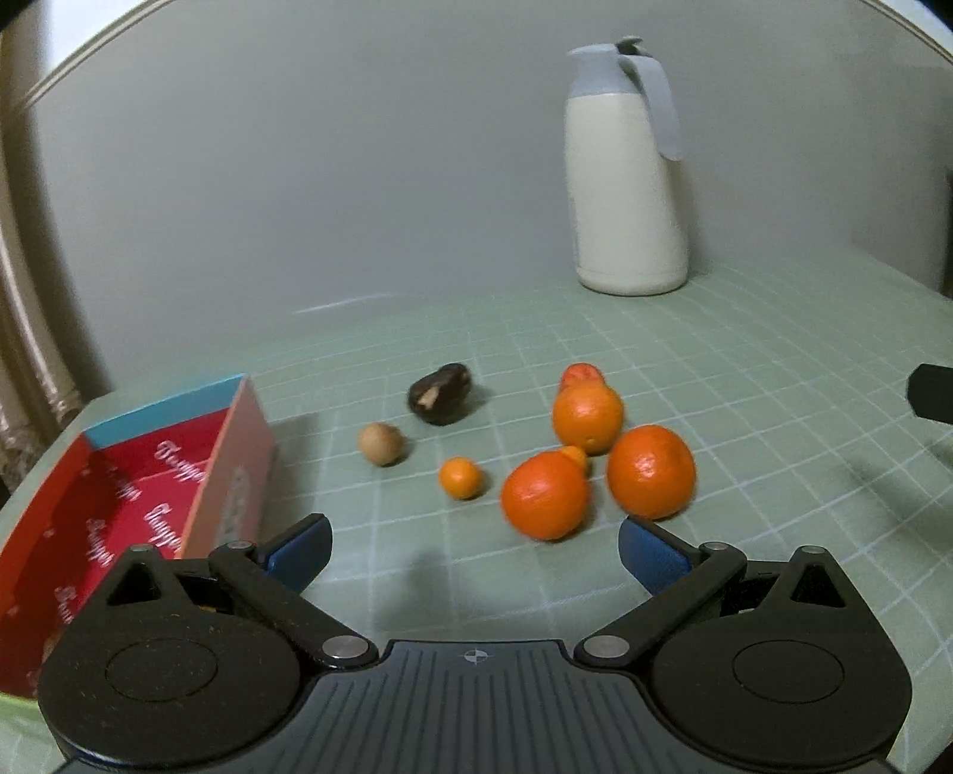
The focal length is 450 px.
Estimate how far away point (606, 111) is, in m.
0.335
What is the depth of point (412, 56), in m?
0.388
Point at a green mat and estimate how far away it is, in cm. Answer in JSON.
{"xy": [745, 387], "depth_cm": 26.7}
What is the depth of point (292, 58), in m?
0.368
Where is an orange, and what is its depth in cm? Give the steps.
Pixel: (587, 417)
Edge pixels: (575, 446), (602, 382)
Size in pixels = sqrt((602 - 575)**2 + (446 - 382)**2) = 69 px
True size ~ 3.7 cm
Distance from the camera = focal length * true size / size in pixels = 450 * 3.7 / 69 = 24.1 cm
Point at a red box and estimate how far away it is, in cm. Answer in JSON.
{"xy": [137, 495], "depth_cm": 26.6}
